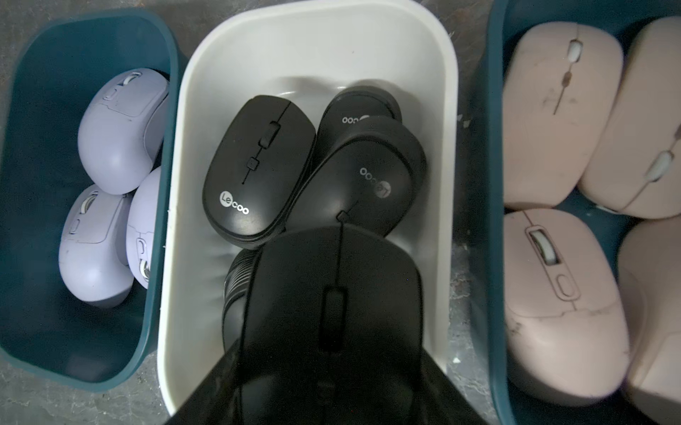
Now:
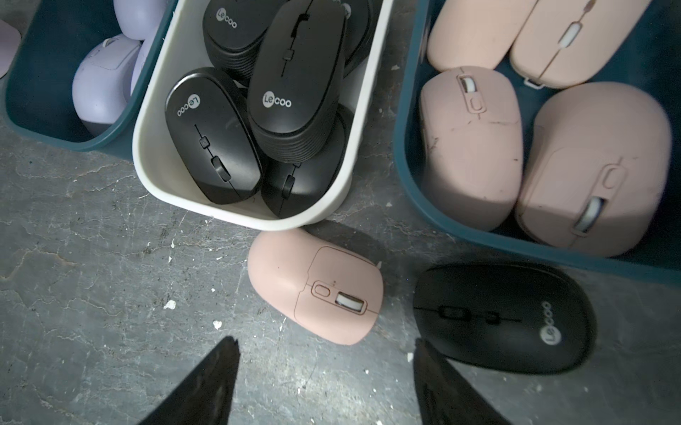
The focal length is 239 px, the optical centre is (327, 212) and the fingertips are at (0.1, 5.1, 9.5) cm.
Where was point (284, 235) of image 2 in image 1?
out of view
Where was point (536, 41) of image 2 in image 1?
[615, 173]
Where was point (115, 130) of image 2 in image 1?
[139, 359]
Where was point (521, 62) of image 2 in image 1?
[597, 193]
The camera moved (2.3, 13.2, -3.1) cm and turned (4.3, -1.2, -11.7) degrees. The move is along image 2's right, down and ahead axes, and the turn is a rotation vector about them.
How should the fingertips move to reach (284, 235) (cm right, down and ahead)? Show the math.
Match in image 1: out of view, so can't triangulate
Depth: about 17.3 cm
Right of the camera = (x - centre x) * depth / focal length = (284 - 327) * 17.3 / 239 = -3.1 cm
Down from the camera = (y - centre y) * depth / focal length = (235 - 212) * 17.3 / 239 = 1.7 cm
From the fingertips = (right, down, depth) - fingertips = (-3.1, 1.7, 17.3) - (0.1, 5.1, 9.5) = (-3.2, -3.4, 7.8) cm
Would closing now pinch that exact spot? no
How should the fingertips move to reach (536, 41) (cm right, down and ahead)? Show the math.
Match in image 1: (615, 173)
Lens distortion: small
Without the rotation = (615, 173) rotated by (-4.3, 1.2, 11.7) degrees = (628, 251)
Disparity in y = 251 - 41 = 210 px
Pixels from centre = 251 - 212 = 39 px
Depth = (focal length * move down - pixels from centre * move ahead) / disparity = (239 * 13.2 - 39 * (-3.1)) / 210 = (3154.8 - (-120.9)) / 210 = 3275.7 / 210 = 15.6 cm
Right of the camera: about 13.7 cm
Down from the camera: about -10.4 cm
From the fingertips = (right, down, depth) - fingertips = (13.7, -10.4, 15.6) - (0.1, 5.1, 9.5) = (13.6, -15.5, 6.1) cm
Would closing now pinch that exact spot? no
